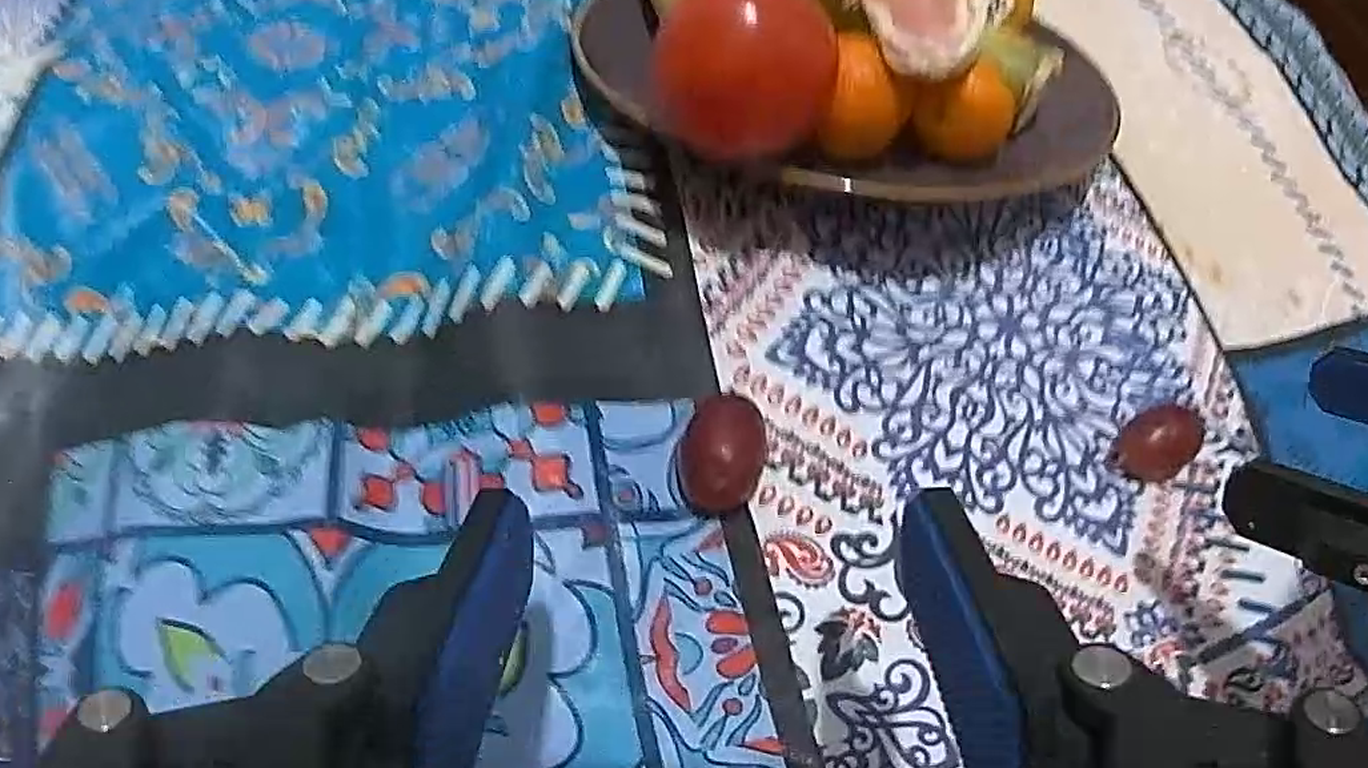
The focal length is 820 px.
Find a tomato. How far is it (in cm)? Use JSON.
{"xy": [742, 55], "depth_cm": 18.5}
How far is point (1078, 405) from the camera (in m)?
0.21
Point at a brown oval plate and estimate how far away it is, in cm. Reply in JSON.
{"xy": [1067, 139], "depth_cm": 25.2}
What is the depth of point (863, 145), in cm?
22.6
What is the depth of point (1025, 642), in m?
0.08
